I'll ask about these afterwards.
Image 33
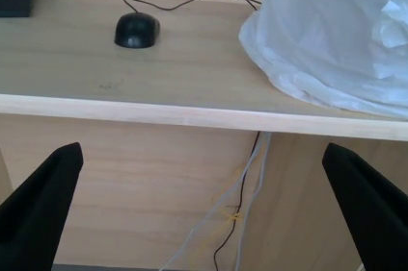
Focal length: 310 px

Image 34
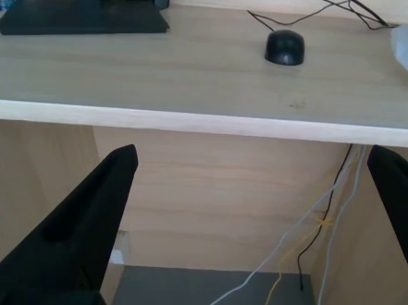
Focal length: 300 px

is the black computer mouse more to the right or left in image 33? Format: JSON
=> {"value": "left"}
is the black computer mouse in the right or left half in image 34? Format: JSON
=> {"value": "right"}
